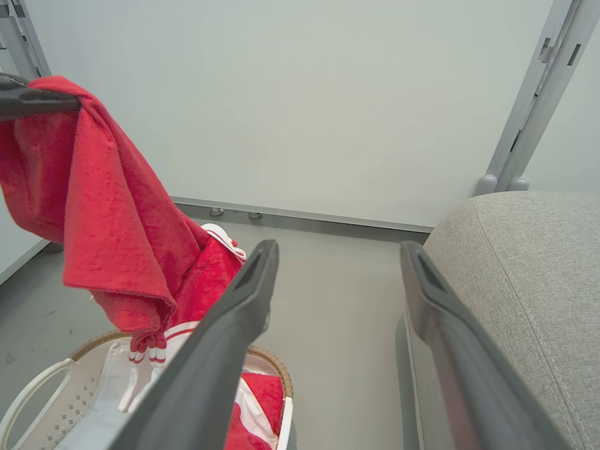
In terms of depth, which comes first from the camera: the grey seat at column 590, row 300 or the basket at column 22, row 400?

Should be the grey seat.

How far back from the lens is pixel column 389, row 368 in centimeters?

Its depth is about 53.7 cm.

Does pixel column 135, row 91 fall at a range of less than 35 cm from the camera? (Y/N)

N

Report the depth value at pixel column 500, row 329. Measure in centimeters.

It's 25.4 cm away.

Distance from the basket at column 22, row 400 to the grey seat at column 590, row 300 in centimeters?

Roughly 57.7 cm.

